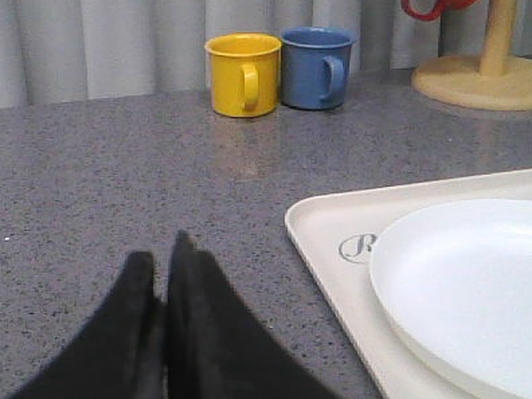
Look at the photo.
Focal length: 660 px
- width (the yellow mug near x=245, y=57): 6.6 cm.
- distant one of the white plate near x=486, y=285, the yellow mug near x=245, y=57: The yellow mug.
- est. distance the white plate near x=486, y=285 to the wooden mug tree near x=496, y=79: 36.6 cm.
